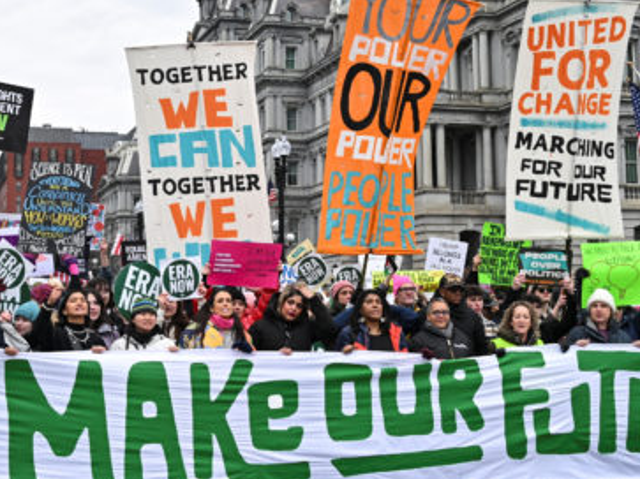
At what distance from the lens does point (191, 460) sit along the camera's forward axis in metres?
8.14

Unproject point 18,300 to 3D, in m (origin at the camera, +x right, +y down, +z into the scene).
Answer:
(-3.52, 0.71, 13.06)

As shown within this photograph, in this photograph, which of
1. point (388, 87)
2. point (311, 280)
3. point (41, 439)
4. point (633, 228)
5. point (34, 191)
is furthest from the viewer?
point (633, 228)

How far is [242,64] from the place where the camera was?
1241 centimetres

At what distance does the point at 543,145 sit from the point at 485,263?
5.89 m

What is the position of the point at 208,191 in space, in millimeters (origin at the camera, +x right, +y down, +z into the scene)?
(-1225, -535, 12356)

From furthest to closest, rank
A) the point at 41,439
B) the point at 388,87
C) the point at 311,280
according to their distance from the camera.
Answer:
the point at 311,280 > the point at 388,87 > the point at 41,439

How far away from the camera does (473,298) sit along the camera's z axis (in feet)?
36.8

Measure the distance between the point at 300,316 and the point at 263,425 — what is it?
1002 mm

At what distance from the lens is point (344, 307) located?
1171 centimetres

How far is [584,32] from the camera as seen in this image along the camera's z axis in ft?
43.0

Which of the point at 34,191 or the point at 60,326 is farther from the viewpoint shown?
the point at 34,191

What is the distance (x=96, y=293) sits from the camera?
12732mm

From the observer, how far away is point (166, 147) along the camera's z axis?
12.3m

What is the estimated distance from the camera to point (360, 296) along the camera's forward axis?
9627 millimetres

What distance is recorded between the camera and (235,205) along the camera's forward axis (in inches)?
485

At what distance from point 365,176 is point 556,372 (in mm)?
3315

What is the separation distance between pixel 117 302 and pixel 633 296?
17.4 feet

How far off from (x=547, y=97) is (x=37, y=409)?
744cm

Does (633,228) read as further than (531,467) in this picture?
Yes

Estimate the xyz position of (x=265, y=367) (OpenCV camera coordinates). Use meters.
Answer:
(-0.41, 0.96, 8.50)

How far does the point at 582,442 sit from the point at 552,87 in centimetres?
520

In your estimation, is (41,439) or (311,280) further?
(311,280)
